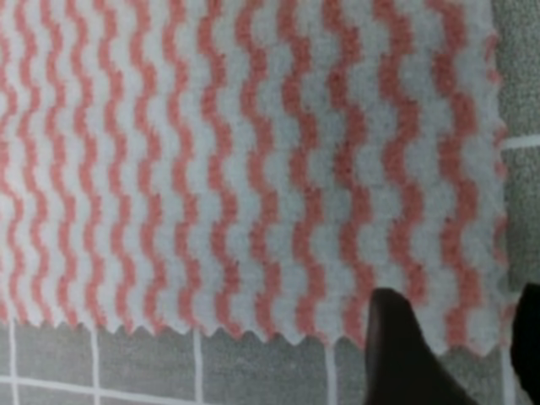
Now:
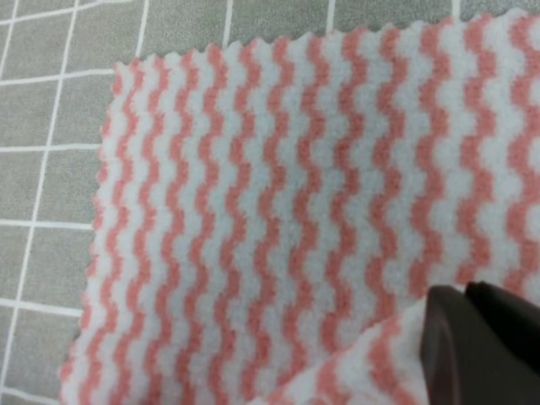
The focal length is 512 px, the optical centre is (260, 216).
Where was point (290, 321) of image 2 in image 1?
[168, 40]
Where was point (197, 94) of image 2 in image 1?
out of view
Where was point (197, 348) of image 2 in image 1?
[90, 100]
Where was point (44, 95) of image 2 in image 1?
out of view
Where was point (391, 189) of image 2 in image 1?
out of view
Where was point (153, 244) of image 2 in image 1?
[31, 14]
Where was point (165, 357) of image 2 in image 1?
[64, 120]
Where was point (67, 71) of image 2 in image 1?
out of view
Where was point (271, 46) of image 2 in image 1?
out of view
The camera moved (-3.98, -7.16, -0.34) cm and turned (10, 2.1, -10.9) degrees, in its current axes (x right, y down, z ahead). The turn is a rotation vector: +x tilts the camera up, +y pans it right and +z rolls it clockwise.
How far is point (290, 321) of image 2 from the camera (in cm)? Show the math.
Match in image 1: (168, 40)
Lens distortion: small
Without the rotation = (168, 40) rotated by (-10, -2.1, 10.9) degrees = (179, 119)
Disparity in y = 119 − 321 = -202 px
Pixels from centre = 119 − 216 = -97 px
Depth = (focal length × move down − pixels from centre × move ahead) / disparity = (512 × (-7.16) − (-97) × (-0.34)) / (-202) = (-3665.92 − 32.98) / (-202) = -3698.9 / (-202) = 18.3 cm
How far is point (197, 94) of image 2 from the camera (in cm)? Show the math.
Match in image 1: out of view, so can't triangulate
Depth by eye ≈ 22.4 cm
